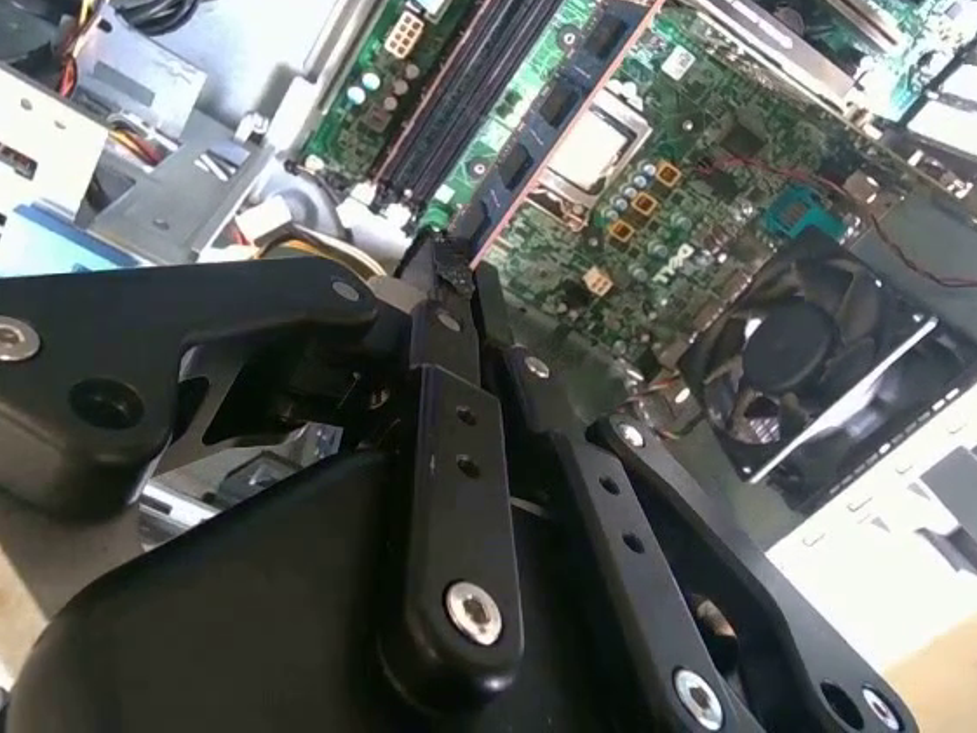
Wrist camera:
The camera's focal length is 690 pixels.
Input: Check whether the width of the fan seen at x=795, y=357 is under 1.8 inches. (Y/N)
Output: N
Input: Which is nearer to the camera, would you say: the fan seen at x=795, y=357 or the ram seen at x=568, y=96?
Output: the ram
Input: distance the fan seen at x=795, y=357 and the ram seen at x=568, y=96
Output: 19.1 centimetres
